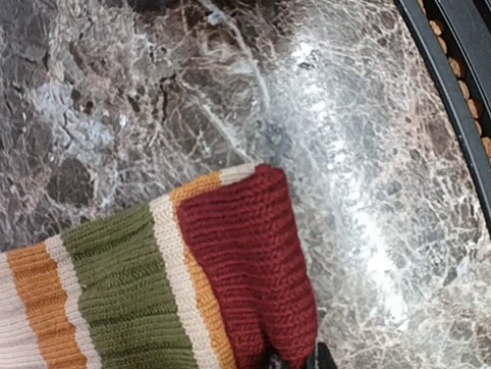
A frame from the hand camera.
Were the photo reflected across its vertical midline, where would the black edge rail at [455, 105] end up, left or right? left
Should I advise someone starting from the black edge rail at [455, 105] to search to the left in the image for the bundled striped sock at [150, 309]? yes
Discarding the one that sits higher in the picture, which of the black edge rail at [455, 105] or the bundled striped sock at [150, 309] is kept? the bundled striped sock
